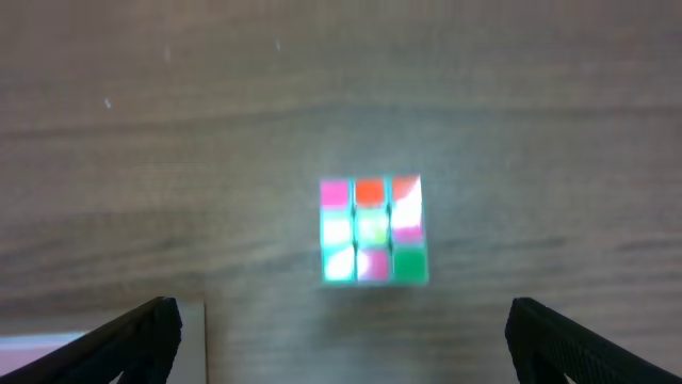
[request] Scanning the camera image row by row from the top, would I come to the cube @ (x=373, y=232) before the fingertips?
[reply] Yes.
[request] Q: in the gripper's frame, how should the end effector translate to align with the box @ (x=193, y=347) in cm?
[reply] 10.0 centimetres to the left, 12.5 centimetres down.
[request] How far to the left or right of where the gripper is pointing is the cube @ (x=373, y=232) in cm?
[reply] 1.8 centimetres to the right.
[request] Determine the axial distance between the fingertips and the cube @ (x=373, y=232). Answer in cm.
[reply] 8.5 centimetres.
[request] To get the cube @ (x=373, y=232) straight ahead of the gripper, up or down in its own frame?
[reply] Down.
